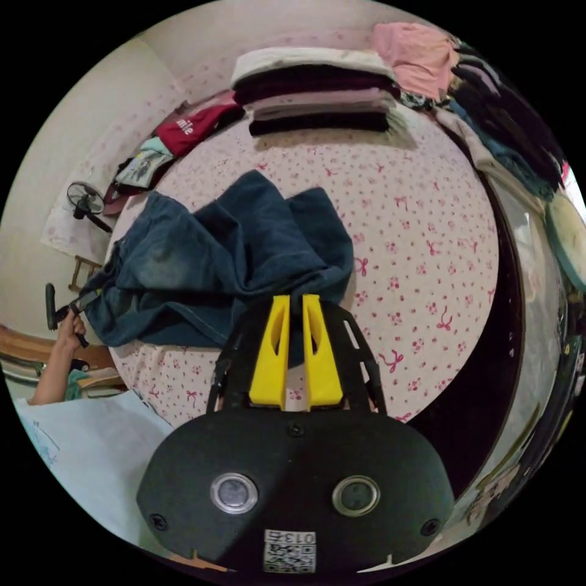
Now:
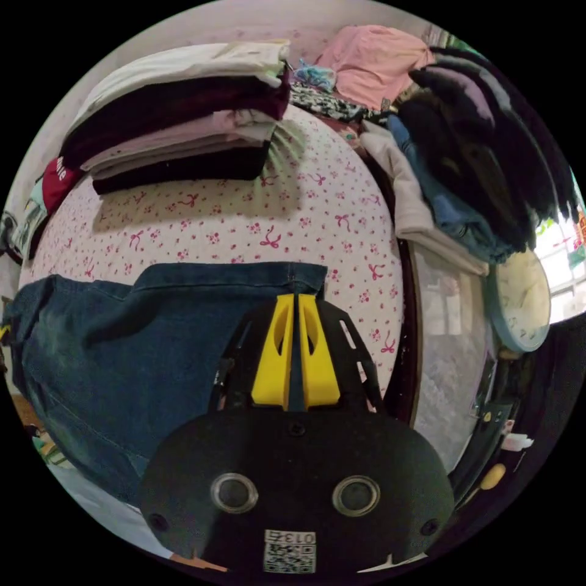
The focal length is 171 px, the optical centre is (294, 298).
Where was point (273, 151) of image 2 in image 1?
[388, 118]
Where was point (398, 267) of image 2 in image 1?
[482, 187]
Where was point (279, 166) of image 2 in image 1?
[395, 126]
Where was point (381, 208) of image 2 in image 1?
[461, 155]
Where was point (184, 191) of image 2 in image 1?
[340, 133]
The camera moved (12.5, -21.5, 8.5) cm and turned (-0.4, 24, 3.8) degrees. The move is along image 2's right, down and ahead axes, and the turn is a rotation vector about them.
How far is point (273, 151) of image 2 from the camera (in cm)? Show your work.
Same point in image 1: (388, 118)
Lens distortion: too large to triangulate
Depth ≈ 23.2 cm
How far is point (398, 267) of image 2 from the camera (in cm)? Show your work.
Same point in image 1: (482, 187)
Lens distortion: too large to triangulate
Depth ≈ 23.4 cm
